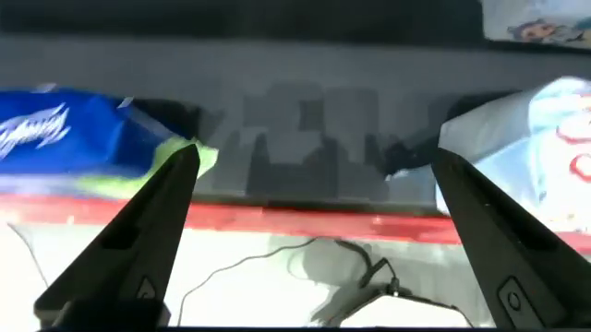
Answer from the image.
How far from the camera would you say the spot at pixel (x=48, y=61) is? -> about 10.4 in
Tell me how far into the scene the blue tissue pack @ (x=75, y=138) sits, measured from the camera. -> about 5.8 in
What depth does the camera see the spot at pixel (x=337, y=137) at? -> about 9.8 in
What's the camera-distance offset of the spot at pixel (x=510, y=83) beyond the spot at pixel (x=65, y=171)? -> about 4.1 in
